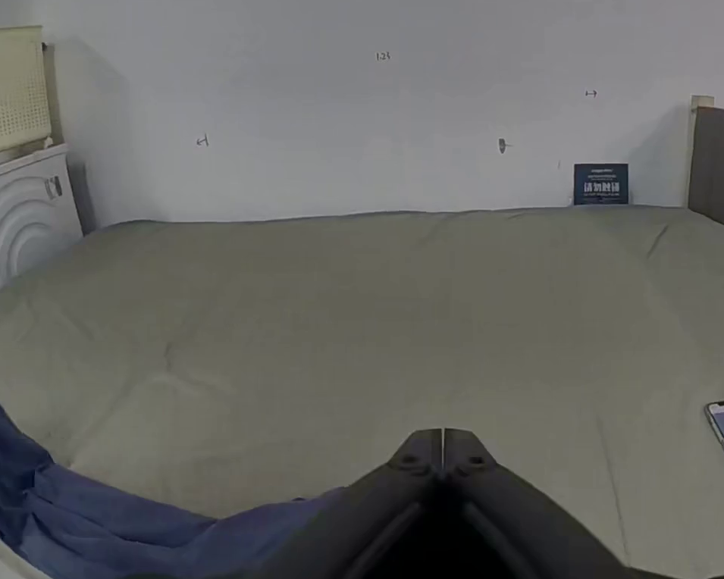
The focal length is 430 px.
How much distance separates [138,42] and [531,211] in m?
1.449

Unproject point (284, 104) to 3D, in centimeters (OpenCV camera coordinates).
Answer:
(-25.6, -55.9, 124.8)

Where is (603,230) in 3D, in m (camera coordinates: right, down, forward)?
(0.574, -0.137, 0.912)

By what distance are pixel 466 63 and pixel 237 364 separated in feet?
3.271

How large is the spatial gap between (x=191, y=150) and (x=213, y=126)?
0.126 m

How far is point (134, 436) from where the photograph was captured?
49.5 centimetres

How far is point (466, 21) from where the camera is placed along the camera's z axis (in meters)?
1.026

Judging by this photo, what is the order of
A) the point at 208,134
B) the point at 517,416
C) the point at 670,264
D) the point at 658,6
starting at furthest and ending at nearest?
the point at 208,134 → the point at 658,6 → the point at 670,264 → the point at 517,416

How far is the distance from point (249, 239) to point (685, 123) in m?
1.354

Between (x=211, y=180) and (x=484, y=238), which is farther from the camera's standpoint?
(x=211, y=180)

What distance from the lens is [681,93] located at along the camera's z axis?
0.954m

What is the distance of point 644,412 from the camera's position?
413 millimetres

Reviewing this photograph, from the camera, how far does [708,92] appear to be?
0.925m

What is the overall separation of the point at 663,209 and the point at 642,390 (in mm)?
827

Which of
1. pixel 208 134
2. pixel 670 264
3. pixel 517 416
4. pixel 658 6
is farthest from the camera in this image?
pixel 208 134

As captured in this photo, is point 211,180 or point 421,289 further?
point 211,180

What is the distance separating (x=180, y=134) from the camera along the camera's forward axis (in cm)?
136.7

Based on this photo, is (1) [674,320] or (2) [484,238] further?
(2) [484,238]

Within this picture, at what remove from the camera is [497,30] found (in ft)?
3.342

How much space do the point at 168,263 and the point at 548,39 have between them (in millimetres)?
1198

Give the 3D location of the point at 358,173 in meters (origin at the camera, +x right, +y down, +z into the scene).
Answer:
(-0.017, -0.353, 1.297)

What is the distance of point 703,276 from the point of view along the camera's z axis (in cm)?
61.1

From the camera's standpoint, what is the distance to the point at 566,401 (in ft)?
1.518
